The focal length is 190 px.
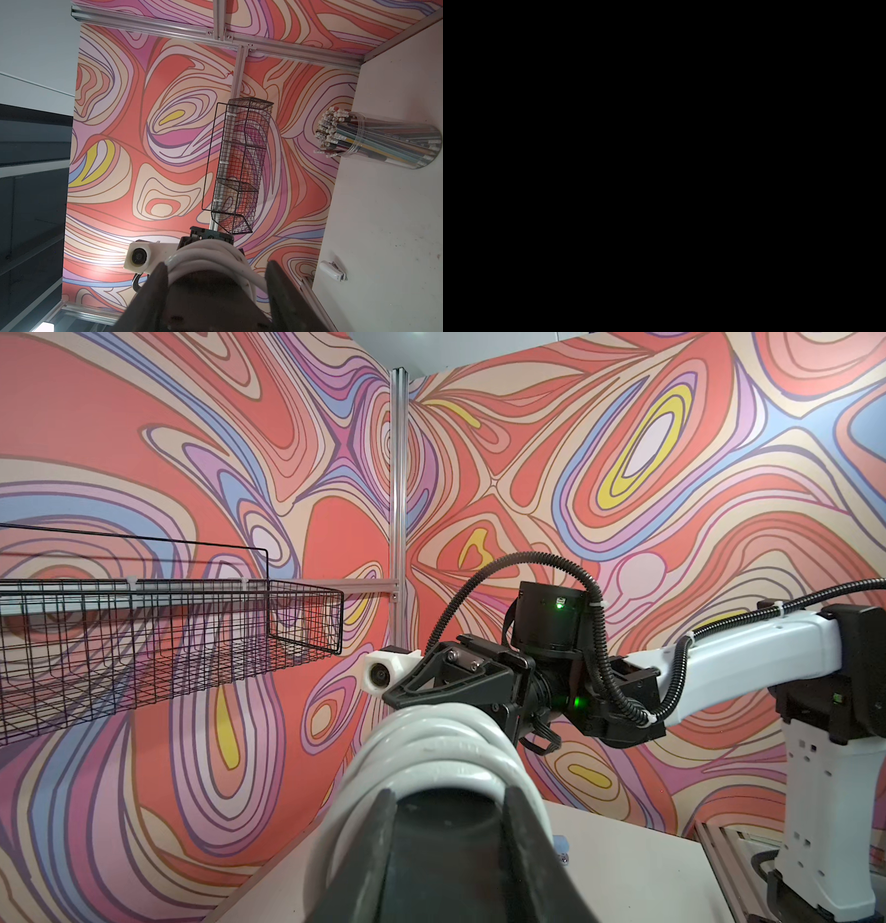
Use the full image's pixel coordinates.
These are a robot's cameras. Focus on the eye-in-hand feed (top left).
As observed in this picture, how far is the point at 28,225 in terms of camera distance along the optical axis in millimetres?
2240

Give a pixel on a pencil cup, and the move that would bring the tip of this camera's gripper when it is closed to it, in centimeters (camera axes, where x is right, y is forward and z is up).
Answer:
(378, 144), offset (28.9, 25.3, 8.8)

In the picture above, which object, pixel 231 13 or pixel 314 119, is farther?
pixel 314 119

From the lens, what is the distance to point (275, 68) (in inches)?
25.19

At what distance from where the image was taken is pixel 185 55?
63.5cm

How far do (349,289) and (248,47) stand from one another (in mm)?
716

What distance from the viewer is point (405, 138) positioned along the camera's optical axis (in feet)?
1.13

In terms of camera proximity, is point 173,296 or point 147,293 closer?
point 147,293

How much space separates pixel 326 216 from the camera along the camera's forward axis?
0.69 m

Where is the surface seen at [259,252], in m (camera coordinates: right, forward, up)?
(0.142, 0.708, -0.305)

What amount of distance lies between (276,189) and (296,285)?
0.35 metres

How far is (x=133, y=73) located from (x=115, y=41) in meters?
0.12

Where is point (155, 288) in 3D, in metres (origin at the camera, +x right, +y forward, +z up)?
(-0.027, 0.074, -0.046)

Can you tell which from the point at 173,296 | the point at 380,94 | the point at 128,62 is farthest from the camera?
the point at 128,62

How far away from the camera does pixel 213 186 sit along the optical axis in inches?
26.61

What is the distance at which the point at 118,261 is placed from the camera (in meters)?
0.70

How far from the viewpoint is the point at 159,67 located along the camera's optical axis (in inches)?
25.16

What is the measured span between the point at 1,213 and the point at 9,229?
0.21 metres
